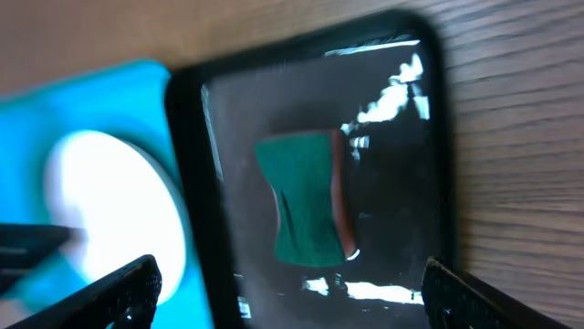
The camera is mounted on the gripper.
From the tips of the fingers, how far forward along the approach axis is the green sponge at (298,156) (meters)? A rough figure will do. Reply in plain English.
0.11 m ahead.
